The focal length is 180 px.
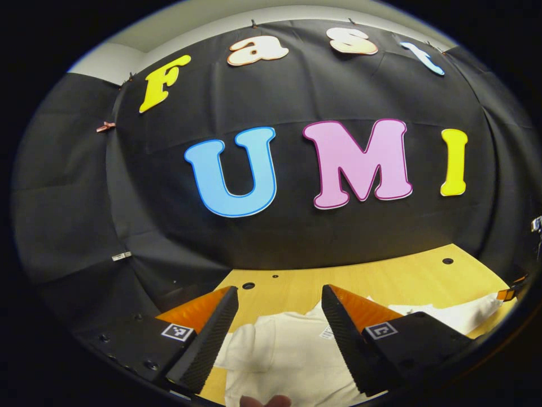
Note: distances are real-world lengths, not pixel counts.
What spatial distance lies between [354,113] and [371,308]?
604 millimetres

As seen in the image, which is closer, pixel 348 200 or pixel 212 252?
pixel 348 200

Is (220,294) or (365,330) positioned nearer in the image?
(365,330)

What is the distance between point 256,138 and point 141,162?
0.55m

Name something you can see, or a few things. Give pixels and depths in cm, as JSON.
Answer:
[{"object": "dark cloth wall", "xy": [302, 237], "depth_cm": 63.9}]

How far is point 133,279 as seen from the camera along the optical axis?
613 mm

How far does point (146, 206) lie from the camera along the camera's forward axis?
0.72 metres

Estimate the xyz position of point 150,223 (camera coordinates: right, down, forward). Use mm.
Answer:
(-577, 102, 722)

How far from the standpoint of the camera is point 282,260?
2.306 feet

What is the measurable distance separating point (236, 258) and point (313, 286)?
1.152 feet

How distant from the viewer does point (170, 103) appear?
1.846ft

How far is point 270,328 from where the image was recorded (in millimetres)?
391

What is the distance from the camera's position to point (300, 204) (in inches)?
23.34

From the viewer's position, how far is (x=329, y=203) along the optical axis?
56.2 centimetres

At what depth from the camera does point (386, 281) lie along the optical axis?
507 mm

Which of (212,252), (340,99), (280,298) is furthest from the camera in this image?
(212,252)

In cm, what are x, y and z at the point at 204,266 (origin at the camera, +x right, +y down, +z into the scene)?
(-33.1, 35.1, 80.4)

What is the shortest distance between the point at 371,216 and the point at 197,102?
79.9 centimetres
